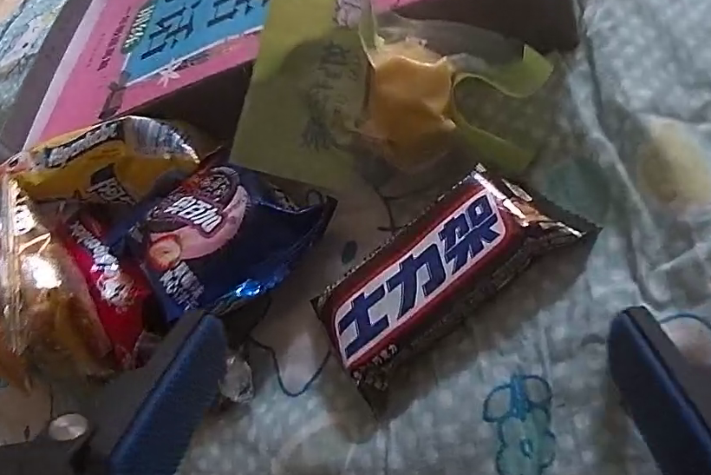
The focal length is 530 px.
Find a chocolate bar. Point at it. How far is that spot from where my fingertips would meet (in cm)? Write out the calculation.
Where the fingertips would meet: pixel (423, 315), depth ≈ 12.9 cm
Chocolate bar: pixel (485, 232), depth ≈ 13.2 cm
Forward = object depth - fingertip depth = 13.2 - 12.9 = 0.3 cm
Right of the fingertips ≈ 1.5 cm
Down from the fingertips ≈ -2.1 cm
Distance = √(forward² + right² + down²) = √(0.3² + 1.5² + (-2.1)²) = 2.6 cm
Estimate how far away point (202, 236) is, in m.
0.149
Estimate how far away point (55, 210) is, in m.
0.180
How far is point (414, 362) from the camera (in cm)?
13.2
